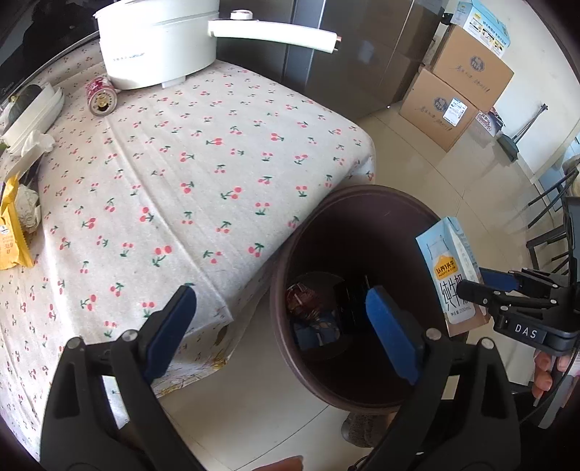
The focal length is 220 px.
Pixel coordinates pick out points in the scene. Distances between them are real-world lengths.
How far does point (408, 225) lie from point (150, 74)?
449 millimetres

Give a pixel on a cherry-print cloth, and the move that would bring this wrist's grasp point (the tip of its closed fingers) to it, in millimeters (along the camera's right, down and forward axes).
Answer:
(203, 163), offset (-73, -96, 66)

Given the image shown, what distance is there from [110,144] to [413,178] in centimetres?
83.7

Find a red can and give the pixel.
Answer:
[100,96]

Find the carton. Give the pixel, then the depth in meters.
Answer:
(453,275), 0.165 meters

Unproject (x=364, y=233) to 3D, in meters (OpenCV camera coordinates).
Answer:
(0.127, 0.008, 0.319)

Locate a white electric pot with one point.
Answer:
[156,44]

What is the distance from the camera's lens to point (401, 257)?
31.6 centimetres

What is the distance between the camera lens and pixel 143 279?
0.14 meters

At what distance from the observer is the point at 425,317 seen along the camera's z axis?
270 millimetres

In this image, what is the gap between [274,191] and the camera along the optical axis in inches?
7.38

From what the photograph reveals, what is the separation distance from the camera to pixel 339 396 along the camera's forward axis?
14.8cm

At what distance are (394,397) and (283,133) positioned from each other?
1.026 feet

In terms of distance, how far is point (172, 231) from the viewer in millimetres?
157

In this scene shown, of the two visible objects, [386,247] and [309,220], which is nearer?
[309,220]

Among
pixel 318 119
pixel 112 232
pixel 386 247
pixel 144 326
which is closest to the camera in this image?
pixel 144 326

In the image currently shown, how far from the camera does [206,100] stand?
257 millimetres

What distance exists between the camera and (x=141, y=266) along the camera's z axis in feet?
0.46

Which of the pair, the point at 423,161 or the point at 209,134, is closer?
the point at 209,134

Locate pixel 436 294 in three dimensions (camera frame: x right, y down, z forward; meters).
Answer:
(0.229, 0.097, 0.259)

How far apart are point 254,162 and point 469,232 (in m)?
0.86
